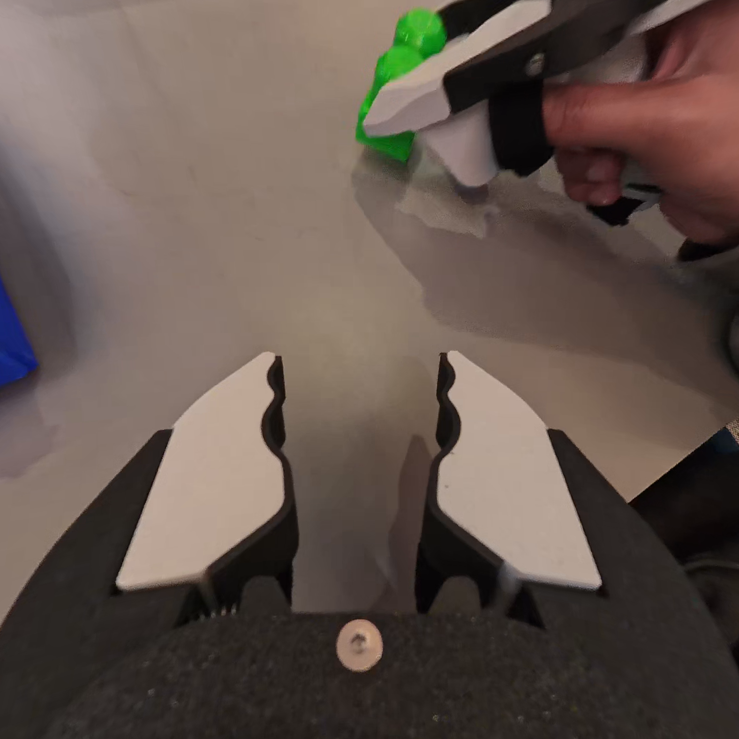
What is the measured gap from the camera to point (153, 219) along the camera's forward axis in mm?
202

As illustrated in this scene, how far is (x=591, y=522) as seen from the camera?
0.068 m

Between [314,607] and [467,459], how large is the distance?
0.347ft

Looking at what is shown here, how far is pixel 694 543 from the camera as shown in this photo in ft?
0.797

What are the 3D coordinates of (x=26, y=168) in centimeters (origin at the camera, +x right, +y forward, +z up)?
(-18.4, 20.4, 10.7)

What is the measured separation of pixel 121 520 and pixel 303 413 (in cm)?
10.7

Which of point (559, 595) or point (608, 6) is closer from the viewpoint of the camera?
point (559, 595)

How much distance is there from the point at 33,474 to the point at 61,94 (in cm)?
22.3

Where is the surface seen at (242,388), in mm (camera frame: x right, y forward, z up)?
(-35, 104, -6)

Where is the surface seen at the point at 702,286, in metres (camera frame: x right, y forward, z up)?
(0.199, 0.230, 0.049)

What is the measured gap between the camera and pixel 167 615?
5.4cm

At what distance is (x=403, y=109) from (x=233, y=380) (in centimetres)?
14.9

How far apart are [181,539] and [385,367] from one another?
5.21 inches

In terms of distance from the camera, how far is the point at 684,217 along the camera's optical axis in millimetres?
186

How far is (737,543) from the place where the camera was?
0.228 meters

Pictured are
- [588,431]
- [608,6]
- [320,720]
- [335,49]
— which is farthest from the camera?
[335,49]

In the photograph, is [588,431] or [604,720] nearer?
[604,720]

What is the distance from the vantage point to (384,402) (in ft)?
0.590

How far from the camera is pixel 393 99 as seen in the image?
0.180 meters

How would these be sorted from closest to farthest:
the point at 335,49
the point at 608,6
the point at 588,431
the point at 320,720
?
the point at 320,720, the point at 608,6, the point at 588,431, the point at 335,49

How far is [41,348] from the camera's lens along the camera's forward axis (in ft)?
0.556

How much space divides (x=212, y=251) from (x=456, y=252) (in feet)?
0.436
